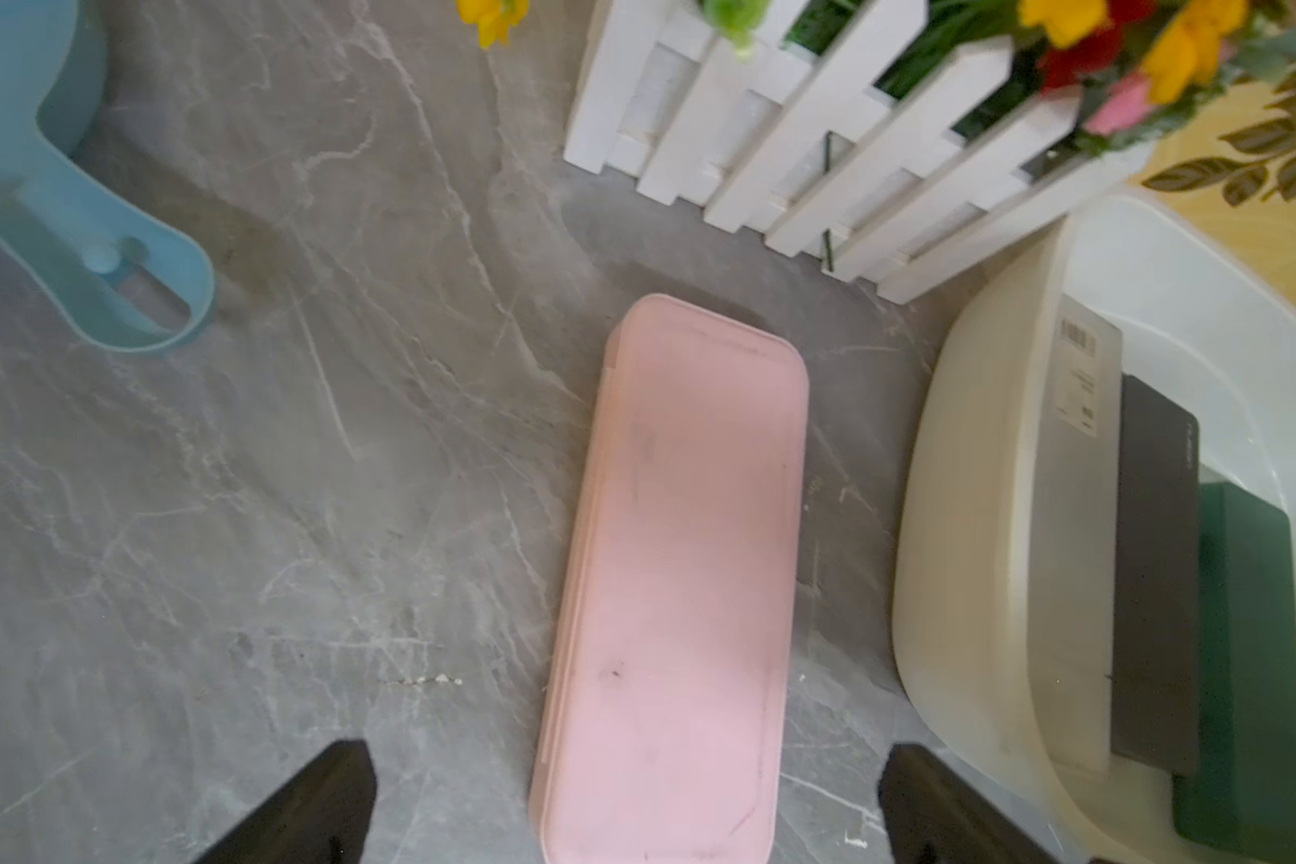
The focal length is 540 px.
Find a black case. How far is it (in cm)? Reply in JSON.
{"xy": [1152, 569], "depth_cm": 29.2}
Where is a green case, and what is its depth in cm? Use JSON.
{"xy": [1244, 668], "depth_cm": 29.9}
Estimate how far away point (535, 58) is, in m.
0.25
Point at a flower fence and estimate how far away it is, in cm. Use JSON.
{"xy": [800, 150], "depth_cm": 22.0}
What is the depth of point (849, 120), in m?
0.21
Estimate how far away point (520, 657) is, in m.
0.21
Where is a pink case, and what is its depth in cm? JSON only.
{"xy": [676, 601], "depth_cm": 20.1}
